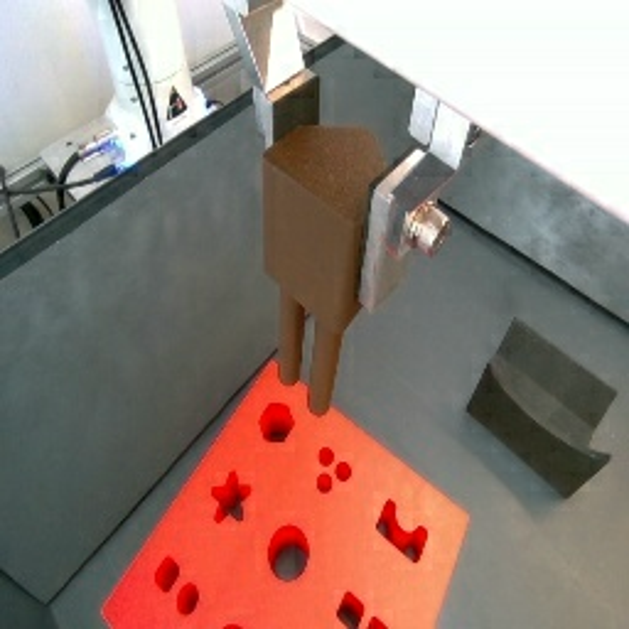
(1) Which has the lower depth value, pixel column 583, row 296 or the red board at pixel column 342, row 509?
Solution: The red board at pixel column 342, row 509
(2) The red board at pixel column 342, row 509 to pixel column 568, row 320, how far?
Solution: 15.1 inches
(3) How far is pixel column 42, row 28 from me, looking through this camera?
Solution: 25.6 inches
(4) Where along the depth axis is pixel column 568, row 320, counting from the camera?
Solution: 20.4 inches
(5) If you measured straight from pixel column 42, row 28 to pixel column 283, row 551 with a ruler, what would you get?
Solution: 29.2 inches
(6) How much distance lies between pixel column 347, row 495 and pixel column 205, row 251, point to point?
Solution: 9.9 inches
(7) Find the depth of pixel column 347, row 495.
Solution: 14.2 inches
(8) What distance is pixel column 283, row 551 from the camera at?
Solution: 14.9 inches
